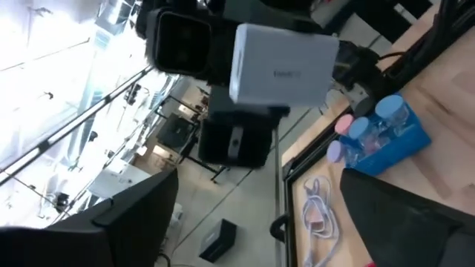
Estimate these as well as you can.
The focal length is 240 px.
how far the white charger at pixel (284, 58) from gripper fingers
Roughly 56 mm

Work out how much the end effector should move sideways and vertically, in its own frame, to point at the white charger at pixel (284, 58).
11 mm to the right and 51 mm up

